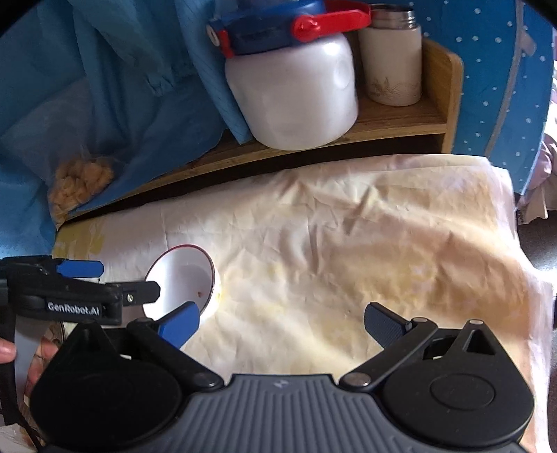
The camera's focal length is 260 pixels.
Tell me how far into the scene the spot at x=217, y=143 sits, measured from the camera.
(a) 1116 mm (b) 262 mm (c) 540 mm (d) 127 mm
b
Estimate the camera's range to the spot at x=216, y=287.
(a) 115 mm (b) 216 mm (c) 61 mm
b
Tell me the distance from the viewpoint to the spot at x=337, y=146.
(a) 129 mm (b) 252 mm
b
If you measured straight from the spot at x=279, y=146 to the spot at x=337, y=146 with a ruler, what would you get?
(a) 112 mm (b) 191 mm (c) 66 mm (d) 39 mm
c
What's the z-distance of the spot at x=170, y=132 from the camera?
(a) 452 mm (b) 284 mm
b
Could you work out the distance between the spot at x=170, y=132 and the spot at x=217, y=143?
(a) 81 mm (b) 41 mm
a
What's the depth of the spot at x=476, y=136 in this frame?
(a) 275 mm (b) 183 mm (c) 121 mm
a
